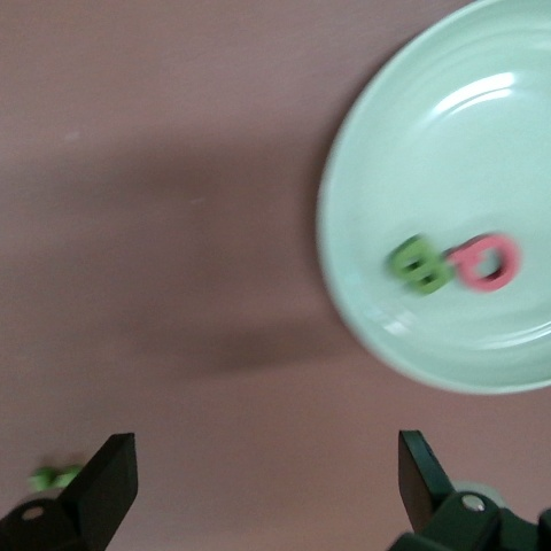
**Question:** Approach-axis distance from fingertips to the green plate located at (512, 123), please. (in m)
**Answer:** About 0.072 m.

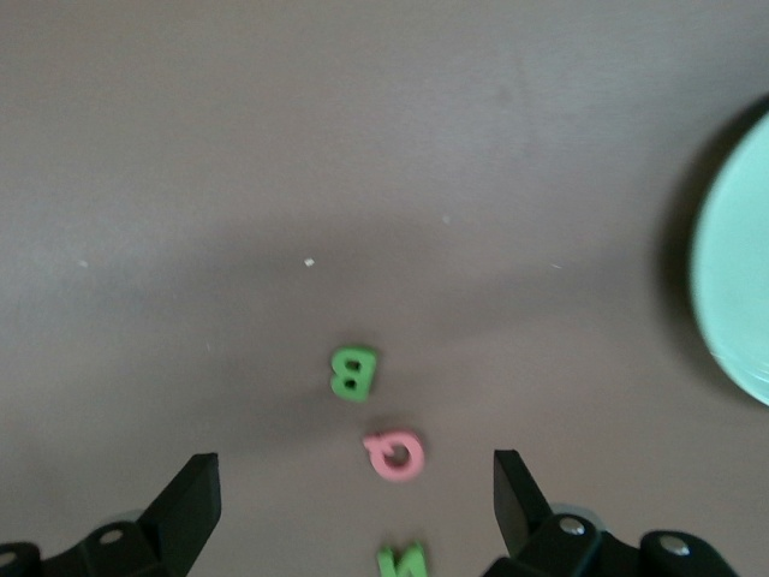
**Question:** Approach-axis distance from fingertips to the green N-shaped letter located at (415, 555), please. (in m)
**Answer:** About 0.127 m.

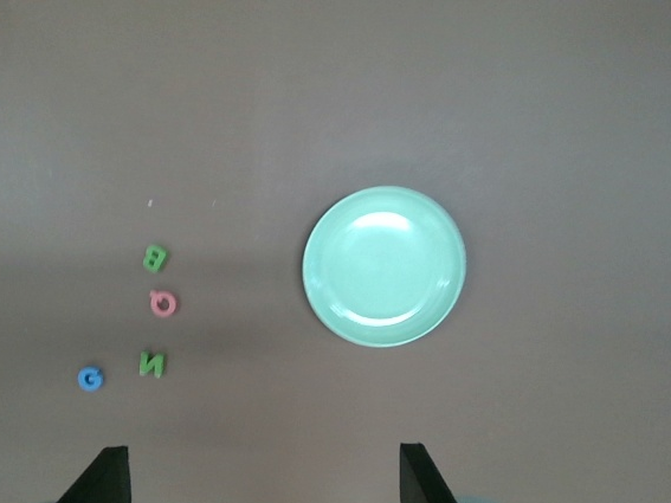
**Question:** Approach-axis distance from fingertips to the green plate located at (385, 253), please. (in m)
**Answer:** About 0.427 m.

